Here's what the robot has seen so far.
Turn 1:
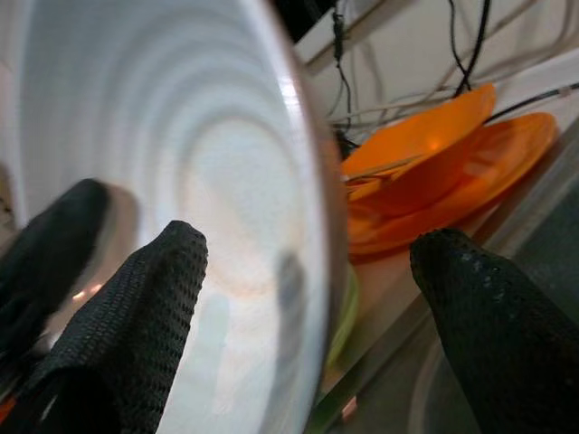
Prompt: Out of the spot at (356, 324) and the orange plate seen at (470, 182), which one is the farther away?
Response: the orange plate seen at (470, 182)

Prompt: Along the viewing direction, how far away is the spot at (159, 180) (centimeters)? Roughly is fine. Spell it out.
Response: seventeen centimetres

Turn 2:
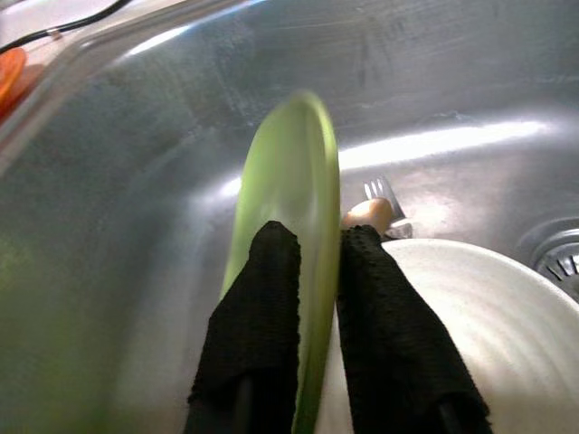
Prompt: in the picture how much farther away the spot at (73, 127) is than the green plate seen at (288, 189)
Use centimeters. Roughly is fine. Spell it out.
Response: nine centimetres

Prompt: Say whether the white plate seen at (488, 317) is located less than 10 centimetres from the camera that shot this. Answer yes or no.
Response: no

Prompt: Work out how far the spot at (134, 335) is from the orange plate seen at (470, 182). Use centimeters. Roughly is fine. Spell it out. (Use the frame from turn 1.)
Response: thirty-three centimetres

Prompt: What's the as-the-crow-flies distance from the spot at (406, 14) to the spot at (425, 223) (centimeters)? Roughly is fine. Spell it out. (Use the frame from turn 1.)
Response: thirty-two centimetres

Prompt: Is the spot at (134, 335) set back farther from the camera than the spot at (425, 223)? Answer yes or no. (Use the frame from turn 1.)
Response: no

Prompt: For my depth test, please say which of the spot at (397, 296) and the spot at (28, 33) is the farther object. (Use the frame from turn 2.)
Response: the spot at (28, 33)

